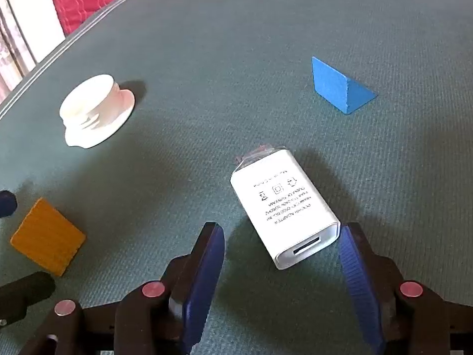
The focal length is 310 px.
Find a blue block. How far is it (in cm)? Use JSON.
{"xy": [344, 91], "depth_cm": 16.5}
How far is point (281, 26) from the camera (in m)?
0.26
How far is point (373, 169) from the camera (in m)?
0.15
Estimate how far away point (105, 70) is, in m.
0.26
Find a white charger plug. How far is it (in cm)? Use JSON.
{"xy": [294, 223], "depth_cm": 11.1}
